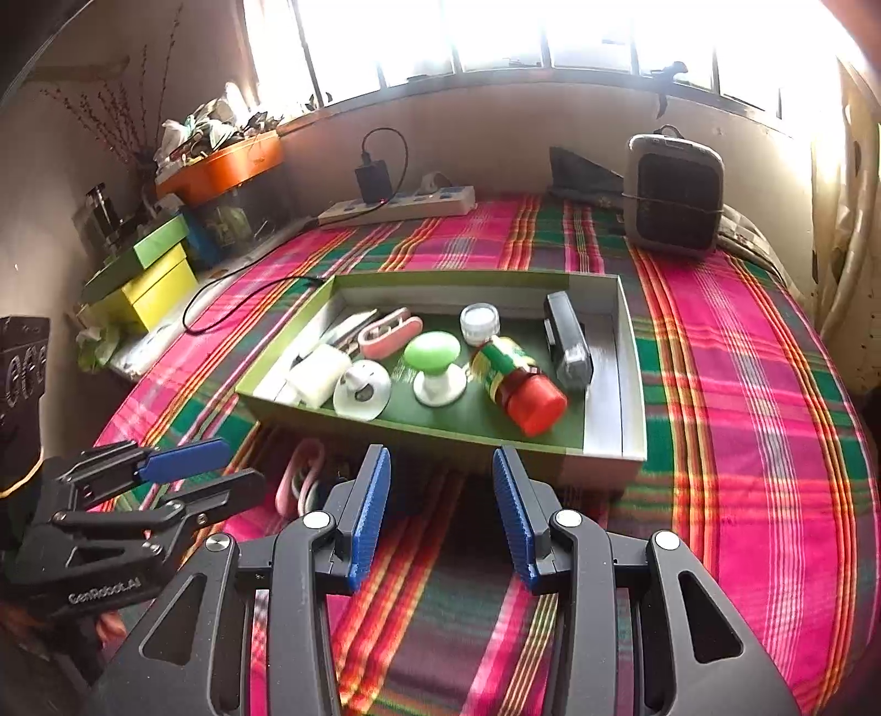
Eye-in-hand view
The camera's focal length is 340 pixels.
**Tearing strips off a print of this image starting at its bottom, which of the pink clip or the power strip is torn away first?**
the pink clip

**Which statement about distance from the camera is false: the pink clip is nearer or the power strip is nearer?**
the power strip is nearer

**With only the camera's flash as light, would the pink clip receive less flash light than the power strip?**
no

